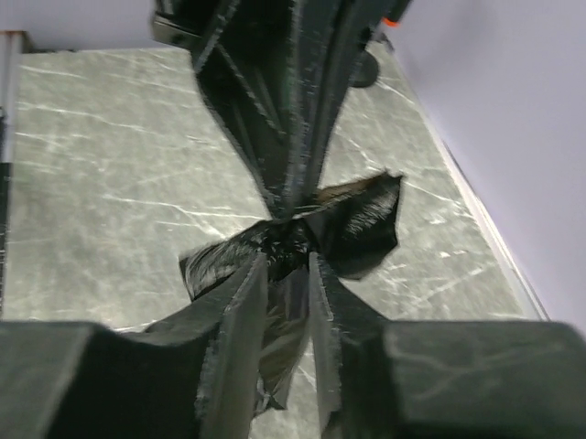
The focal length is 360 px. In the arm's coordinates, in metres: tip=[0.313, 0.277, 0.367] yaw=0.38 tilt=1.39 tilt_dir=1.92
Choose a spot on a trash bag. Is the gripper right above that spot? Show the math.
Trash bag: at (349, 223)
Where the gripper would land: (285, 264)
Gap right in the image ≈ 0.028 m
Gap up in the image ≈ 0.022 m
Image right, in the arm's axes = (cos(yaw), sin(yaw)) = (cos(0.38), sin(0.38)) = (0.929, 0.371)
Image up, in the arm's axes = (-sin(yaw), cos(yaw)) = (-0.371, 0.929)
Move = gap right * image right + gap up * image up = 0.028 * (0.929, 0.371) + 0.022 * (-0.371, 0.929) = (0.018, 0.031) m
New position = tip + move = (0.313, 0.277) + (0.018, 0.031) = (0.331, 0.308) m
Distance to move = sqrt(0.018^2 + 0.031^2) = 0.036 m
Lined up (within 0.02 m)? 0.036 >= 0.02, so no
